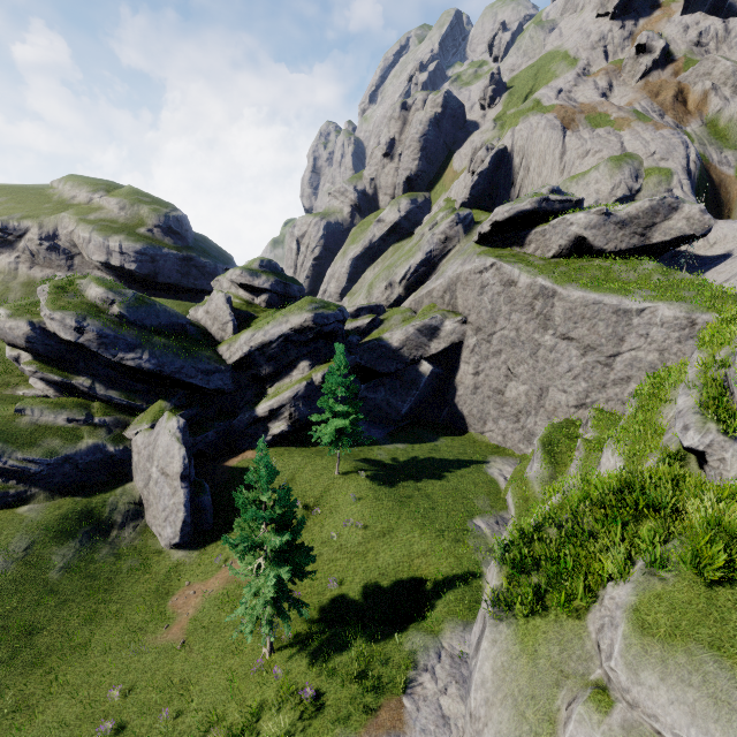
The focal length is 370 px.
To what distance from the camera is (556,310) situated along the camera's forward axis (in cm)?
2948

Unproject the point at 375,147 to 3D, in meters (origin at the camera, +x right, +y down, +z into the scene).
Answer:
(1.57, -46.34, 77.44)

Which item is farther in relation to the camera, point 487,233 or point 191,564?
point 487,233

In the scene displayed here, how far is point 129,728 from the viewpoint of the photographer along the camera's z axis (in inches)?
629

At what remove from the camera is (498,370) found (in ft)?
117

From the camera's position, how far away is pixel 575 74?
62094 millimetres

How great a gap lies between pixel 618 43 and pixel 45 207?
9788 cm

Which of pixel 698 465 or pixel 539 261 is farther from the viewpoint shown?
pixel 539 261

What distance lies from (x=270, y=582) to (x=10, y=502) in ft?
76.8

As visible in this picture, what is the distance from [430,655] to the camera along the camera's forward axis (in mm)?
15328

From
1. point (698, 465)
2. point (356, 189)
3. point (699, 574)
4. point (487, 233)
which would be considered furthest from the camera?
point (356, 189)

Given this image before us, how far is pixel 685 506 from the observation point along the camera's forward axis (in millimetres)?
10367

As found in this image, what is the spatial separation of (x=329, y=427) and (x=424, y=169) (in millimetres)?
61881

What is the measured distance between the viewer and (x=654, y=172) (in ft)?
142

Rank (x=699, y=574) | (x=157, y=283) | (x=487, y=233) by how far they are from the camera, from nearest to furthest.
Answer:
(x=699, y=574), (x=487, y=233), (x=157, y=283)

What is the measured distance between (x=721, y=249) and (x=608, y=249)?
48.6ft

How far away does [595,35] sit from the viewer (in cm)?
6644

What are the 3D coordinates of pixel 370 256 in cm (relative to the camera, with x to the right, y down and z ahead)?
(32, -2049, 6725)

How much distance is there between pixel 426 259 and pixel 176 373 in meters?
33.1

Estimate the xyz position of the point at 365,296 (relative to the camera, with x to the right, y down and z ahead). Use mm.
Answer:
(-380, -9509, 48688)

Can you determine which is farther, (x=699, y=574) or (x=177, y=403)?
(x=177, y=403)

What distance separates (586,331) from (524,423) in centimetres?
997

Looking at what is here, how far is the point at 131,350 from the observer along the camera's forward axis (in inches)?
1170
